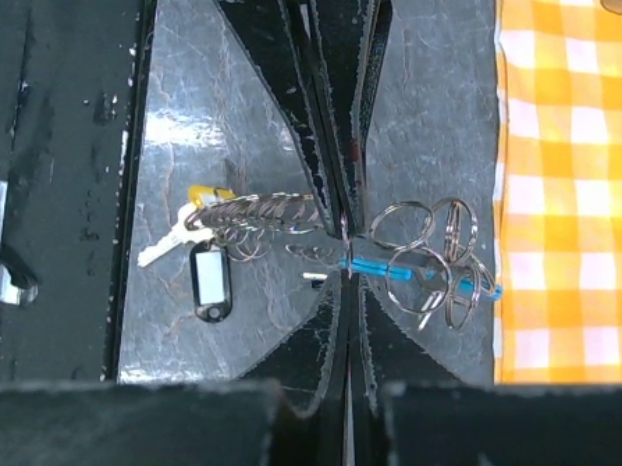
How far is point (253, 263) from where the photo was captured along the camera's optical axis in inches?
13.01

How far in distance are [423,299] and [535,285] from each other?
75 mm

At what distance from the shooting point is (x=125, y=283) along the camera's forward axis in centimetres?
32.4

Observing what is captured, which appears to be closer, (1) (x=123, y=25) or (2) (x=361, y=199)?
(2) (x=361, y=199)

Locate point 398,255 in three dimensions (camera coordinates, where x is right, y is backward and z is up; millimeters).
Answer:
(54, -333, -14)

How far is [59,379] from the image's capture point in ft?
1.028

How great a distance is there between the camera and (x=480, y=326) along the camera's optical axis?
34.2cm

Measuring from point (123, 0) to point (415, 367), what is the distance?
1.057ft

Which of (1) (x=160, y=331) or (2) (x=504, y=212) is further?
(2) (x=504, y=212)

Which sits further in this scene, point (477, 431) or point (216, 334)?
point (216, 334)

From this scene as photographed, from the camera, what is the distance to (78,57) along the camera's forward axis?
327 millimetres

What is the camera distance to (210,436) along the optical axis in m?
0.034

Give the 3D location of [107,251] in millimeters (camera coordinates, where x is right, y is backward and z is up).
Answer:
(-115, -322, -10)

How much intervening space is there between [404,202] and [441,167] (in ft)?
0.126

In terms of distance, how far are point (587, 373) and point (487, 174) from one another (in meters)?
0.145

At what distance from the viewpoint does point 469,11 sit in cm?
35.8

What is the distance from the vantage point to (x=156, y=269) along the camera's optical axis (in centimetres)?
32.5
